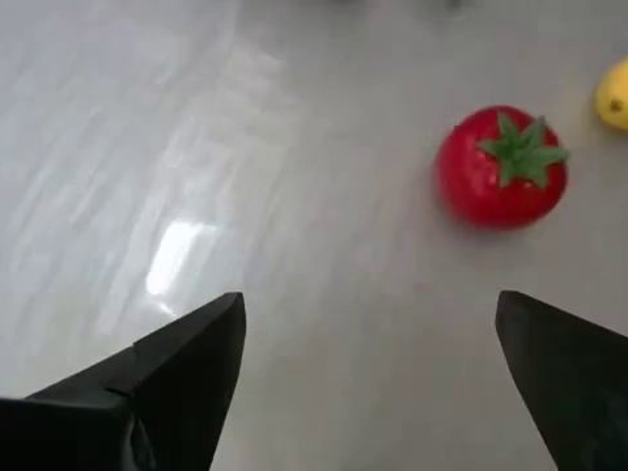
distance from camera to the spot at pixel x=503, y=321 (mm):
102
range to the spot at pixel x=402, y=109 (mm):
274
the spot at pixel x=526, y=387 camera distance (mm):
91
the spot at pixel x=279, y=211 distance from viewpoint (mm):
257
the spot at pixel x=228, y=166 distance from lens (mm):
257
the spot at pixel x=489, y=366 distance to camera (mm):
259
est. distance the spot at pixel x=228, y=166 to the spot at pixel x=402, y=109 (mm):
118
dist the spot at pixel x=489, y=366 to the spot at pixel x=195, y=389 (mm):
230
